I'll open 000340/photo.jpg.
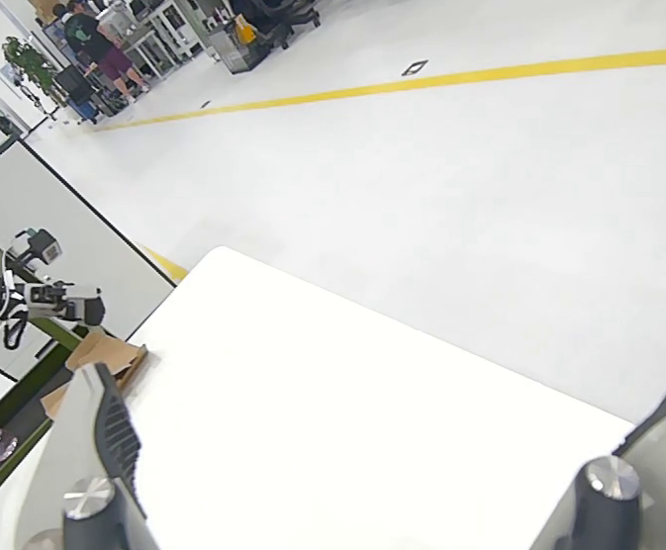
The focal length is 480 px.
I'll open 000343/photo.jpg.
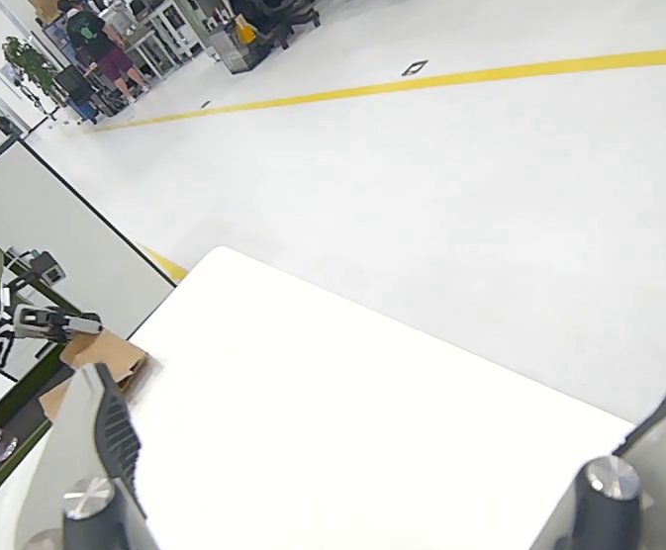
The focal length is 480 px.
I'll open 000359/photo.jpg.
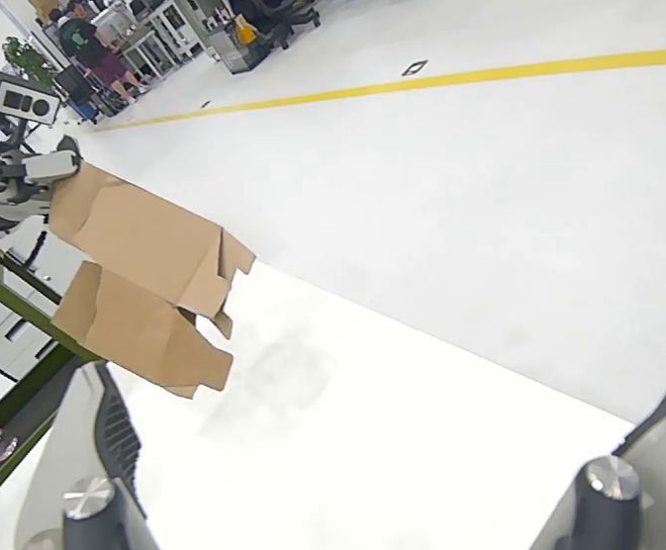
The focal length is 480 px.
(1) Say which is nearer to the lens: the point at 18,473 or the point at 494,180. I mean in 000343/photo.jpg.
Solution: the point at 18,473
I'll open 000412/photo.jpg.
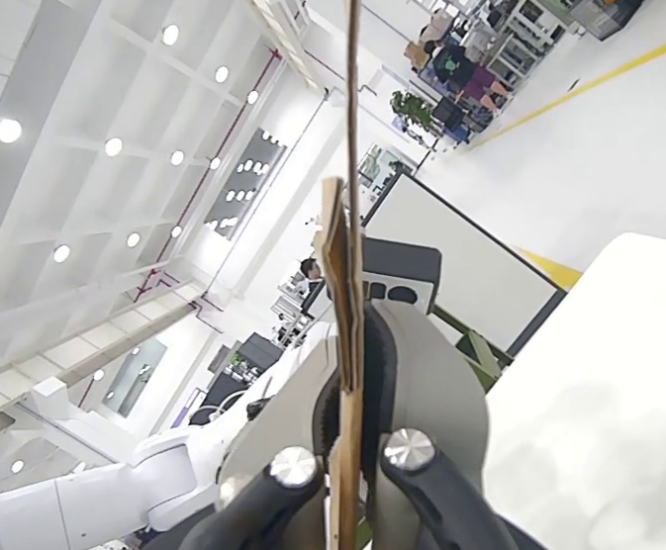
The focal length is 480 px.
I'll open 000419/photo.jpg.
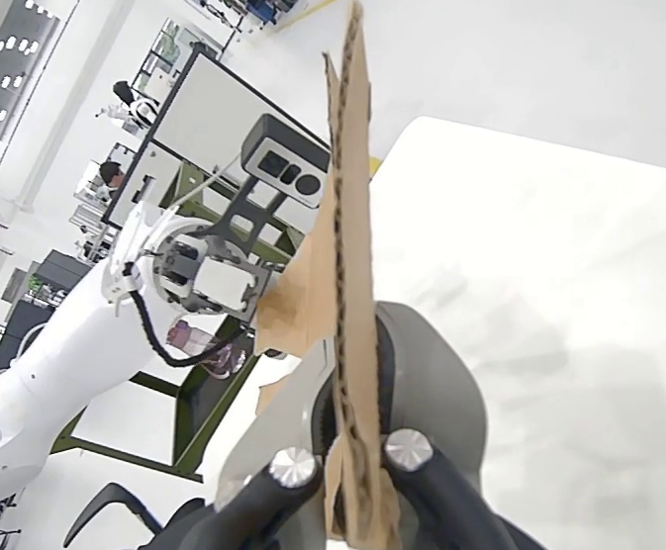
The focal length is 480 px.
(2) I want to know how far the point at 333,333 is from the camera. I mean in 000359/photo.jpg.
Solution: 1.7 ft
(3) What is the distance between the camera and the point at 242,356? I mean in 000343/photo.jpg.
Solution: 1.9 ft
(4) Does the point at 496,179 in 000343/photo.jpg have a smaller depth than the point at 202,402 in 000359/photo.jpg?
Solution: no
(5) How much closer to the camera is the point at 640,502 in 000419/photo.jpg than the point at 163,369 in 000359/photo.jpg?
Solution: 0.8 ft
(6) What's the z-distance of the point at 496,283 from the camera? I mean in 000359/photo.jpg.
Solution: 4.1 ft
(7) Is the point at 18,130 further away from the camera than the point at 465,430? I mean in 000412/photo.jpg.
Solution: yes
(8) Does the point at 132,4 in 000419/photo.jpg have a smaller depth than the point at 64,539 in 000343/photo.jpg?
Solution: no
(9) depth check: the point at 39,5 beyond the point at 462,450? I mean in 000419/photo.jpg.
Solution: yes
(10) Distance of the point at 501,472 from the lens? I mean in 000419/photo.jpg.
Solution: 0.9 ft
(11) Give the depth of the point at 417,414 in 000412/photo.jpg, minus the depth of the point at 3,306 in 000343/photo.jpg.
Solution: -2.1 ft
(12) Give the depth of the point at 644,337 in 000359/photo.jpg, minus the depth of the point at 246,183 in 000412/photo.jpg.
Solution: -19.5 ft
